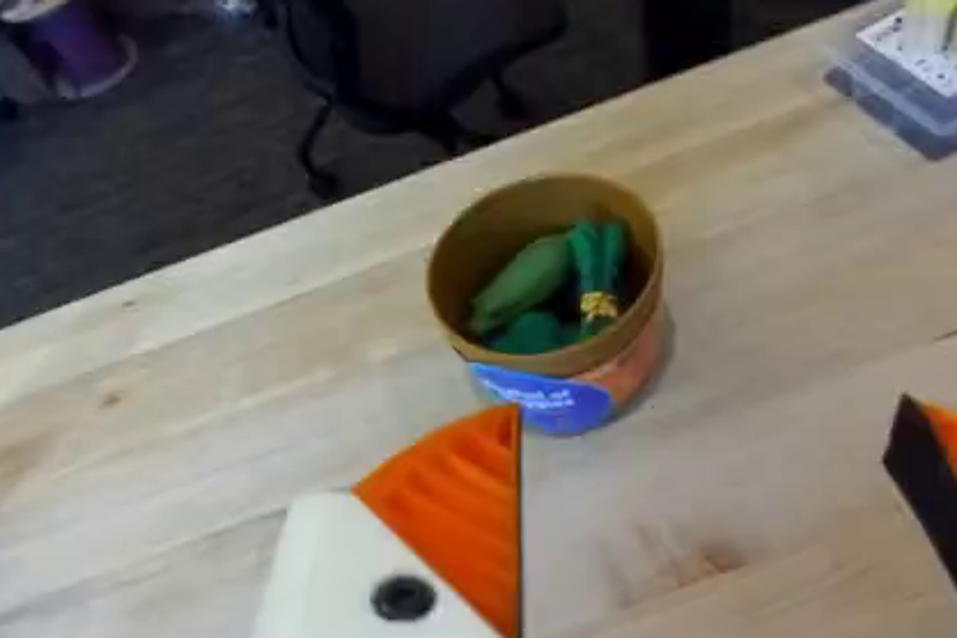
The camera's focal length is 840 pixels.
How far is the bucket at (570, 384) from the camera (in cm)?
53.1
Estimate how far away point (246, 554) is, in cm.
57.1
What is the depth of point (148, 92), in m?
2.405
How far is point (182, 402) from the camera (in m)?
0.640
